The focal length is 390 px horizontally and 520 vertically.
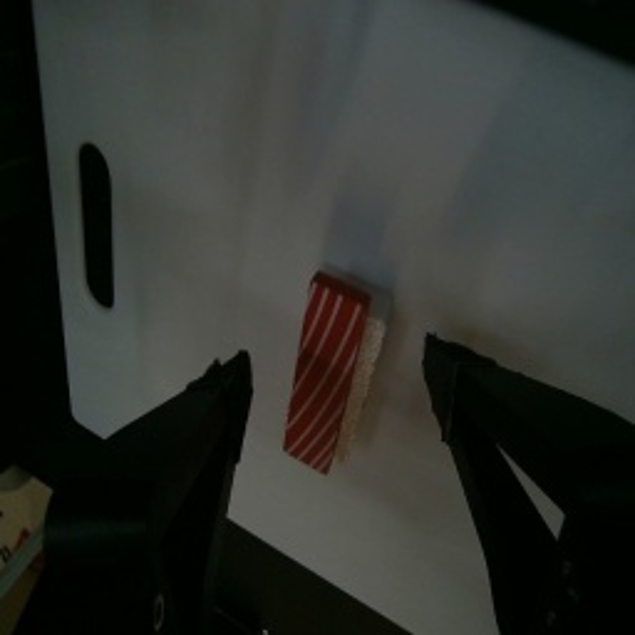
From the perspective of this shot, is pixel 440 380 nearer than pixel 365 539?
Yes

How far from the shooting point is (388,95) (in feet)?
0.560

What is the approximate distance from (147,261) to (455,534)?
230mm

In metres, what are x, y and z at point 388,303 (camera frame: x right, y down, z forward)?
(0.033, -0.004, 0.188)

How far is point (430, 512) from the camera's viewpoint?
0.781 ft

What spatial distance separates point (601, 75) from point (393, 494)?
190 millimetres

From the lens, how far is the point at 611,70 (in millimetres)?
143

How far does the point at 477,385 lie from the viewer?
0.106 m

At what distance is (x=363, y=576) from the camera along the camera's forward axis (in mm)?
275

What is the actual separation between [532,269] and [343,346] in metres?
0.089

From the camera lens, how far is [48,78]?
223mm

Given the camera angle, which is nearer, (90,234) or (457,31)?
(457,31)

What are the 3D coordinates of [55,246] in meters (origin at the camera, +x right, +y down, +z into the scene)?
(-0.184, -0.036, 0.269)

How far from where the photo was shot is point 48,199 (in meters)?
0.256

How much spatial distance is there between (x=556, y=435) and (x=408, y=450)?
0.154m

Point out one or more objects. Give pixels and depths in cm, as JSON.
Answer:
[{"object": "white mat", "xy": [494, 174], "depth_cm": 16.7}, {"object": "salmon sushi", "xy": [336, 368], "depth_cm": 18.9}]

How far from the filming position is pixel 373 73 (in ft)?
0.555

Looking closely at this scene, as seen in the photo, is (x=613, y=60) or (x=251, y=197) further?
(x=251, y=197)
